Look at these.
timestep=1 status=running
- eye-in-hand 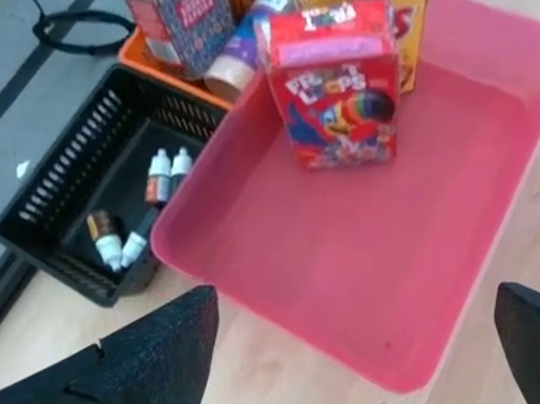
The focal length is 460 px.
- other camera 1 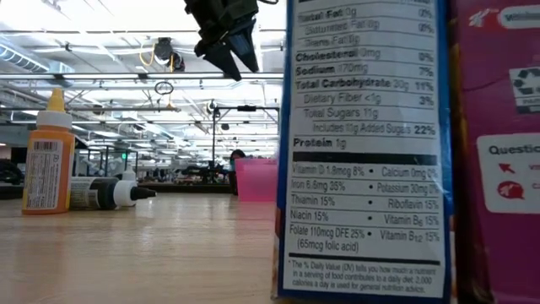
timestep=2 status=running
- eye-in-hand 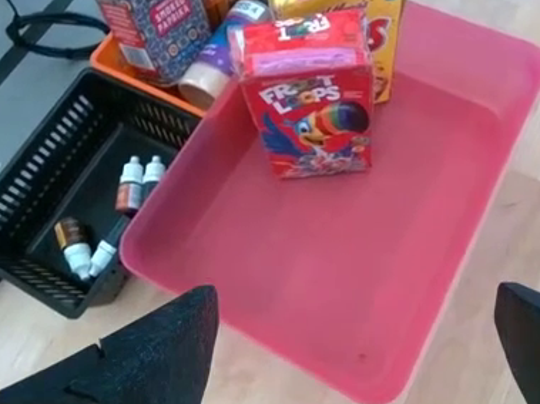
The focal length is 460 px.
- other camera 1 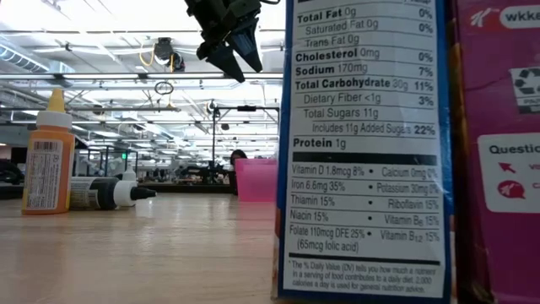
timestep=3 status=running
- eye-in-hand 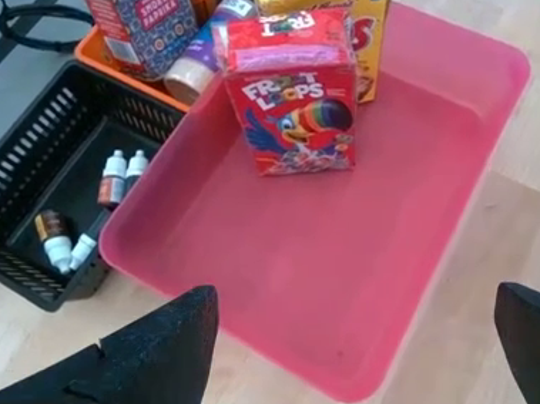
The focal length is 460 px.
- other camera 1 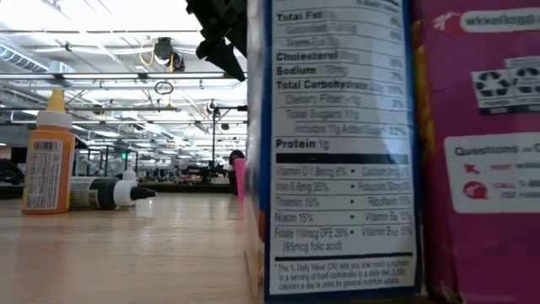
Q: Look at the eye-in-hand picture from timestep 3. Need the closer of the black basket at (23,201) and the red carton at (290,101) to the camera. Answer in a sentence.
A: Of the black basket at (23,201) and the red carton at (290,101), nearest the camera position is the red carton.
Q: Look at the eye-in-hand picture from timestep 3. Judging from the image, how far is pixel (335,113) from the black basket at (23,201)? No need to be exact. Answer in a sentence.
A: The 3D distance between pixel (335,113) and the black basket at (23,201) comes to 246 mm.
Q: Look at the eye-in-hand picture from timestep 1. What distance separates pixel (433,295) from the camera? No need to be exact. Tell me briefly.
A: The distance from the camera to pixel (433,295) is 305 mm.
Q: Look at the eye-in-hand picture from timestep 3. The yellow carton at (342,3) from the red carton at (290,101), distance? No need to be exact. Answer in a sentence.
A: The vector from the yellow carton at (342,3) to the red carton at (290,101) has a length of 68 mm.
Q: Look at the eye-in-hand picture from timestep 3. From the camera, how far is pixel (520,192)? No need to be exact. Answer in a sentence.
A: The distance from the camera to pixel (520,192) comes out to 327 mm.
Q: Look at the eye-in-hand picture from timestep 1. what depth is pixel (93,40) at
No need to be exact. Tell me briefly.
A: Along the camera's viewing axis, pixel (93,40) is 1549 mm out.
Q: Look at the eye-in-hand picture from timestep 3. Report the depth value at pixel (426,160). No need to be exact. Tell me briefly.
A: The camera sees pixel (426,160) at a depth of 346 mm.
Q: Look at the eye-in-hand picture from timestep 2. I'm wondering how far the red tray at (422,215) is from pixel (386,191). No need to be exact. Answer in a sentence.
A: The straight-line distance between pixel (386,191) and the red tray at (422,215) is 32 mm.
